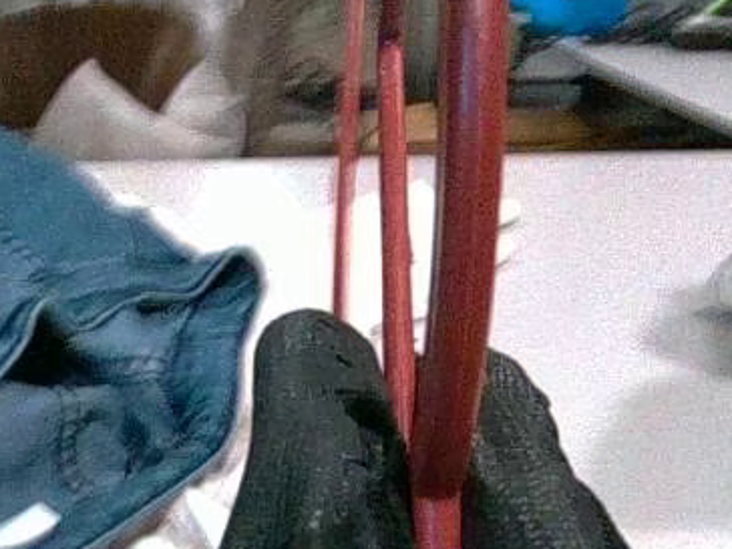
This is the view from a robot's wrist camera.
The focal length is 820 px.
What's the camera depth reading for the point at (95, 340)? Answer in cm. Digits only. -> 32.8
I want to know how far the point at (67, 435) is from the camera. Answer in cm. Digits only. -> 29.2
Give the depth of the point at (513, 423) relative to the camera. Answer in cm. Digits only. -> 7.3
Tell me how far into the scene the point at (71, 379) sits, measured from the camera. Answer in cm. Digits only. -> 31.5
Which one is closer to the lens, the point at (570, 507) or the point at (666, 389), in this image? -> point at (570, 507)
